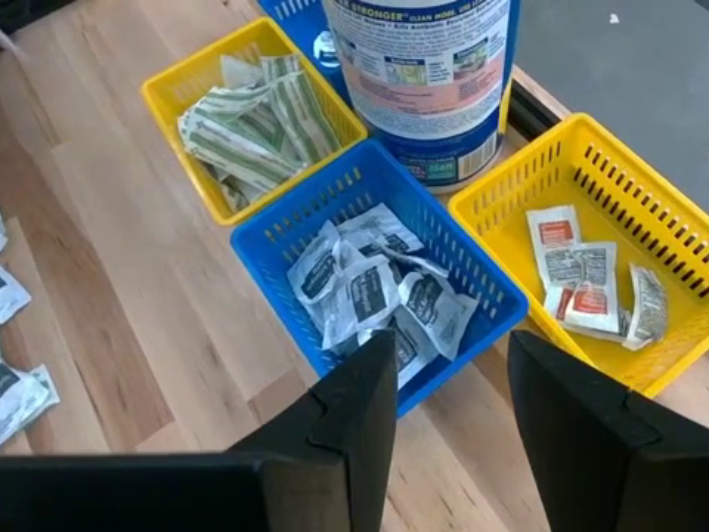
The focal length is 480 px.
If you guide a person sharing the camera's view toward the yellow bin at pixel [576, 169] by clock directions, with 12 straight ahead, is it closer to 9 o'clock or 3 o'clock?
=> 3 o'clock
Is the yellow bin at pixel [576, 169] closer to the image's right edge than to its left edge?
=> Yes
